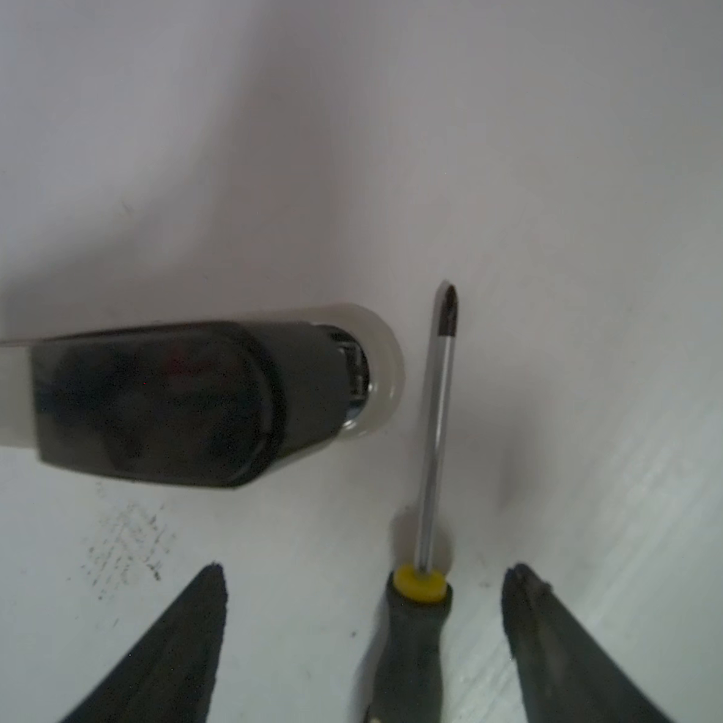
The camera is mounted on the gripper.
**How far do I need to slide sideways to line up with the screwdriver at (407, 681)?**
right by 1.2 centimeters

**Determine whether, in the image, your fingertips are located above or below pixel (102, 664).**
above

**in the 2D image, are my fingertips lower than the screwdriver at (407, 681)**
no

